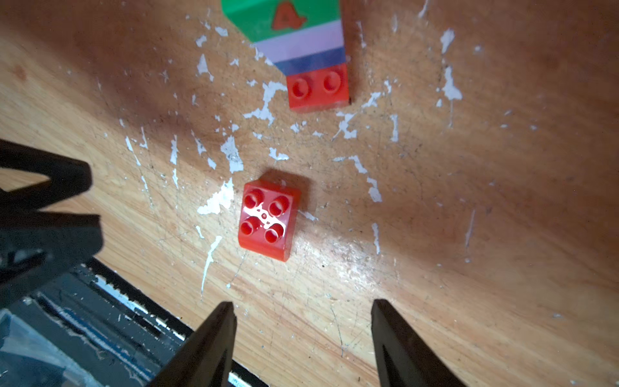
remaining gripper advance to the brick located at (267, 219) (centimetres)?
4.6 cm
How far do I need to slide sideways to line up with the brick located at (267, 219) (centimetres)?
left: 2.2 cm
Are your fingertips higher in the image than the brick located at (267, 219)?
no
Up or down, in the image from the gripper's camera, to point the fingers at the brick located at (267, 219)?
up
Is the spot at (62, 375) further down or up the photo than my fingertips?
down
